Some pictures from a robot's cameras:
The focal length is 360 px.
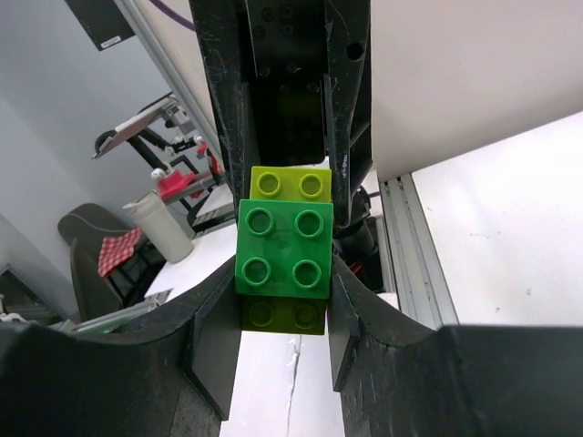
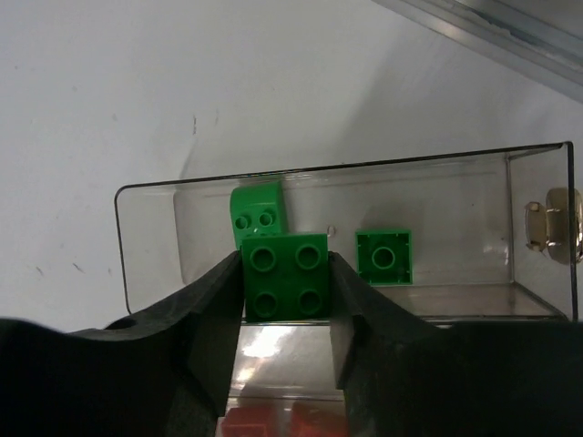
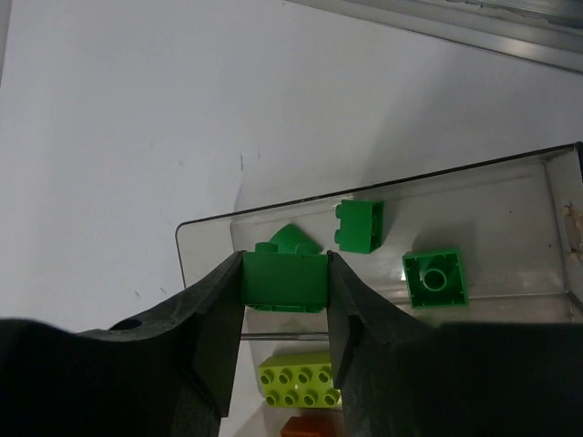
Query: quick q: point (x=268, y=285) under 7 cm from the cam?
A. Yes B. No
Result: B
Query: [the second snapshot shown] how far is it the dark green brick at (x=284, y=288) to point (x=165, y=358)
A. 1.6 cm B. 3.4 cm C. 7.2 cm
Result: C
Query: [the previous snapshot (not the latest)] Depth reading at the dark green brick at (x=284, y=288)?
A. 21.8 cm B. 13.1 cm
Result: B
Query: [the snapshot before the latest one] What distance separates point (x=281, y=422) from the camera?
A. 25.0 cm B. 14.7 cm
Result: A
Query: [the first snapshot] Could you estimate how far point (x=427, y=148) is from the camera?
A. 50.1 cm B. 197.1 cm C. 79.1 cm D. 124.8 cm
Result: C
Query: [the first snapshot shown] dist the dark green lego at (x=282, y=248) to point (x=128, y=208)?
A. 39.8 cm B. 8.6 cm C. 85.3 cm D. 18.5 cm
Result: C
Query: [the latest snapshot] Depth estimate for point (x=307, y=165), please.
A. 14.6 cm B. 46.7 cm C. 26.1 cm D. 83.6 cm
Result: C
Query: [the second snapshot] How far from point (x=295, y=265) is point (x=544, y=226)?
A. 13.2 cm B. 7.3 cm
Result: A
